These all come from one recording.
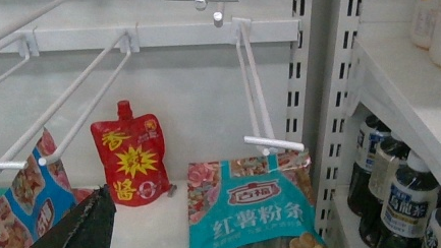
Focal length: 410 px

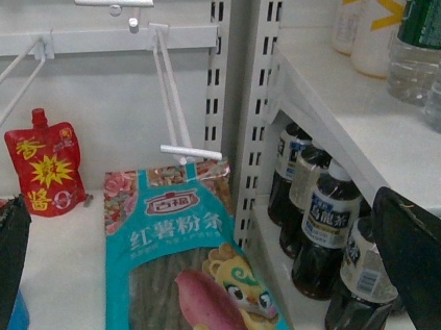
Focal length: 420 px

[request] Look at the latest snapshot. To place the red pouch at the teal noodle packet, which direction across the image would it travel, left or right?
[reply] Right
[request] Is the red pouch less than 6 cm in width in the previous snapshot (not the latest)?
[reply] No
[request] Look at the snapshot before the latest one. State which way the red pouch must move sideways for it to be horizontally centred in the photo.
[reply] Right
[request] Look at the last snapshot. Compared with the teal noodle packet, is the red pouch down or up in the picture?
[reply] Up
